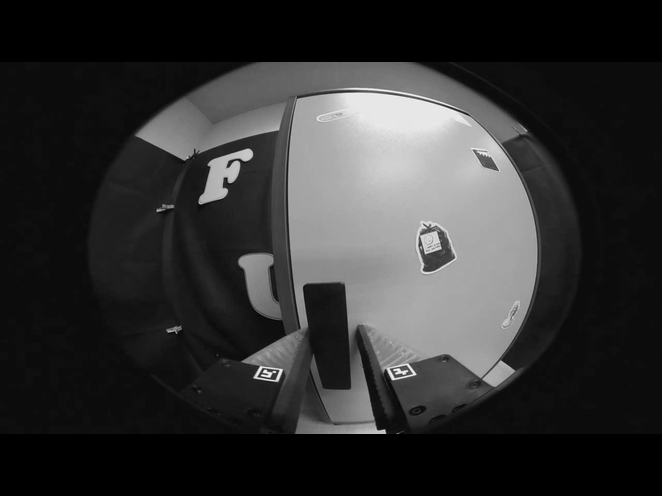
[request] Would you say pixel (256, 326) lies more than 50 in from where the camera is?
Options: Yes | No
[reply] No
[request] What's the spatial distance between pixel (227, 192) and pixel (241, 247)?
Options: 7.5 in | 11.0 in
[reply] 11.0 in
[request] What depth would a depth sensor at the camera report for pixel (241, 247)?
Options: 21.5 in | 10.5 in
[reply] 21.5 in
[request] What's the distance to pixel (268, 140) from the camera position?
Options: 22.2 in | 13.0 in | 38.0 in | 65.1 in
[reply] 22.2 in
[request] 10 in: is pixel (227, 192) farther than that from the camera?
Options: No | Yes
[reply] Yes
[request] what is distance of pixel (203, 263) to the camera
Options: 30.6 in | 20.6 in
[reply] 20.6 in
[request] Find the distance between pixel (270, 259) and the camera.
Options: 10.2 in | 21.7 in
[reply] 21.7 in
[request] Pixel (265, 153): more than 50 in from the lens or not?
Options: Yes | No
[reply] No
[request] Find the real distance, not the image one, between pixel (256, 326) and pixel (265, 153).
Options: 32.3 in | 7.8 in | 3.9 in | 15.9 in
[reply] 32.3 in
